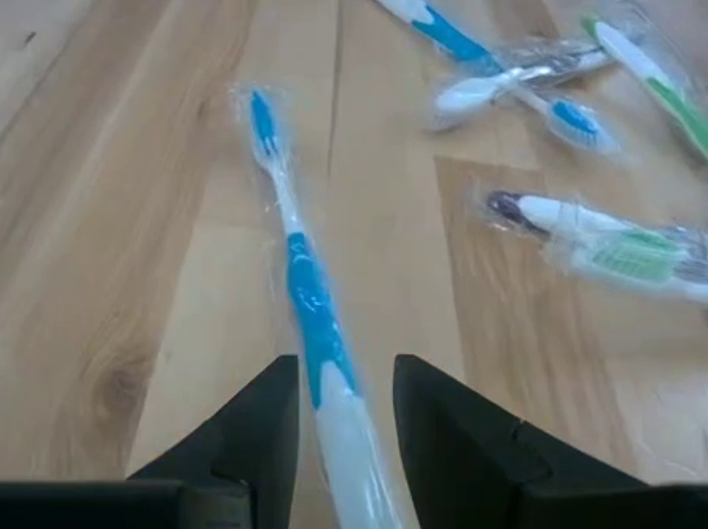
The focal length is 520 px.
Will a move to the left bring the gripper farther from the blue handle at <306, 277>?
A. No
B. Yes
A.
As the frame is displayed, does the blue toothbrush at <347, 436> sit down or up from the blue handle at <306, 277>?
A. up
B. down
B.
